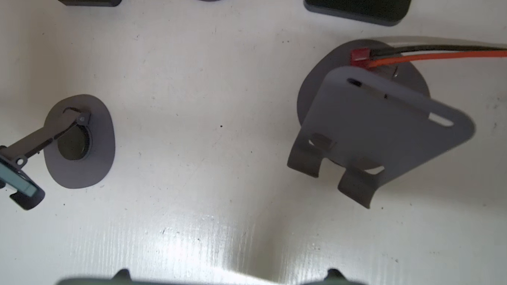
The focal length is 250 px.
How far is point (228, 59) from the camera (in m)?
0.20
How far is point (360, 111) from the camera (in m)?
0.12
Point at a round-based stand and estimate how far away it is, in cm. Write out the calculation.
Location: (81, 154)
Edges: (79, 95), (79, 188)
Size in pixels = 188 - 95 = 93 px
True size: about 8.3 cm
Distance from the camera = focal length * true size / size in pixels = 250 * 8.3 / 93 = 22.3 cm
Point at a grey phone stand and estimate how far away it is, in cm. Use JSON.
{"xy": [373, 123], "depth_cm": 11.6}
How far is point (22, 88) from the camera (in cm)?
25.6
